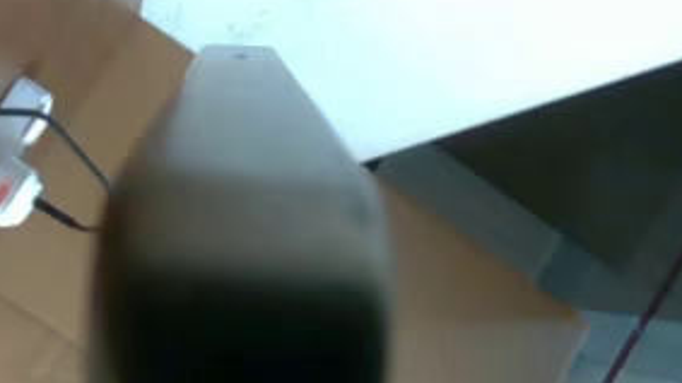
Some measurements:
From where the camera sits, does the spot at (x=42, y=376) lie nearer than the spot at (x=516, y=292)? Yes or no?
yes
Please tell me the depth of the spot at (x=56, y=179) as seen from the camera. (Unit: centimeters) Round it. Tell me briefly.
98 centimetres or so.
What distance is the spot at (x=386, y=99) from the camera at in centimeters? Round it. Answer in a sentence.
That's 86 centimetres.
What depth does the camera see the spot at (x=437, y=336) at in centimeters? Round it. Answer in a sentence.
I'd say 110 centimetres.
Check whether the distance from the camera to the spot at (x=66, y=160) is below 42 centimetres. Yes or no?
no
How far does the spot at (x=46, y=321) lie from the point of view of this shot in centimeters? Round it. Tell me briefly.
97 centimetres.
